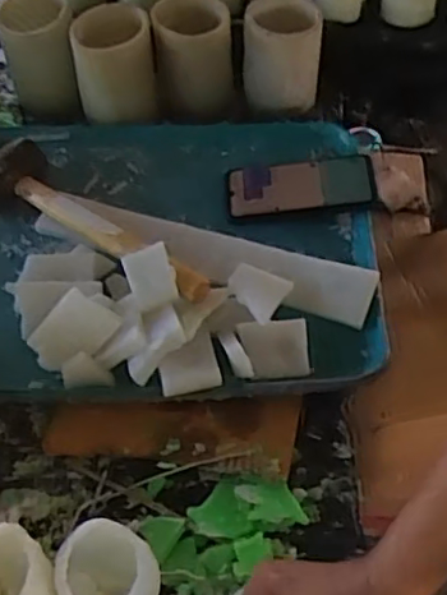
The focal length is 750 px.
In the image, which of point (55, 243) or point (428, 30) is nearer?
point (55, 243)

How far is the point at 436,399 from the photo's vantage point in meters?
0.97

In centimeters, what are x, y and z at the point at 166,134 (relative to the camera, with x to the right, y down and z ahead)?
(-6.5, -18.7, 88.4)

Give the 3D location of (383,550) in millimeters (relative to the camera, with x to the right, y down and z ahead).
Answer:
(98, 155, 442)

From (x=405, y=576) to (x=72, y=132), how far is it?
66.0 centimetres

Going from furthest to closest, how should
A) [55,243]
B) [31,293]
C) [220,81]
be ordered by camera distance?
[220,81] > [55,243] > [31,293]

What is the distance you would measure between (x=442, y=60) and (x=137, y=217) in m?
0.44

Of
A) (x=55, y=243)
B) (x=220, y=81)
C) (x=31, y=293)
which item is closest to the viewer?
(x=31, y=293)

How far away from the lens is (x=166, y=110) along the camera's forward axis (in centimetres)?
96.8

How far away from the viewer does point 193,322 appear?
2.238ft

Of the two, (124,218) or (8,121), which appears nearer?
(124,218)

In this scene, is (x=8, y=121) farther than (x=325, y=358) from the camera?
Yes

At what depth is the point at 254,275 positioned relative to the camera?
0.72m

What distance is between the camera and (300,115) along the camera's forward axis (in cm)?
91.4

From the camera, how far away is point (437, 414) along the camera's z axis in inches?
37.70

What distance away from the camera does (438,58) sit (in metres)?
0.92

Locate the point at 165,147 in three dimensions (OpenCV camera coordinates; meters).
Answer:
(-0.067, -0.172, 0.882)

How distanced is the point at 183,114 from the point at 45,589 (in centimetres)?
61.3

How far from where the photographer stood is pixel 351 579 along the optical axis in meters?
0.45

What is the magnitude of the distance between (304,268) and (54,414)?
0.27 m

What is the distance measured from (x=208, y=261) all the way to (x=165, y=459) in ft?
0.68

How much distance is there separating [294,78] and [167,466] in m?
0.49

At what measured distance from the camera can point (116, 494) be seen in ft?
2.10
